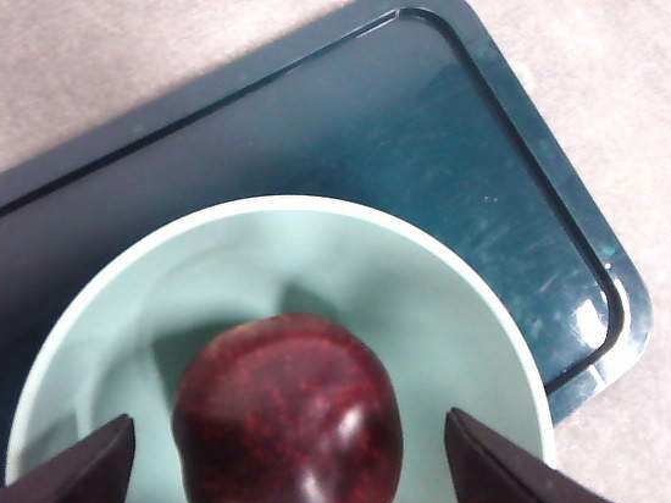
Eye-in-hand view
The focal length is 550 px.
What's the horizontal offset of the dark tray located at x=381, y=147 from the tool tip in this view?
=> 1.2 inches right.
how far r the fingers from the dark maroon plum located at x=289, y=436
=> 0.3 inches.
fingertips—the pale green bowl located at x=466, y=319 distance?
=> 2.4 inches.
in gripper frame, up/down to the dark tray located at x=381, y=147?
=> 2.0 inches up.
Along the line the hand is pointing, how far ahead of the fingertips does the dark tray located at x=381, y=147 lie?
=> 3.9 inches.
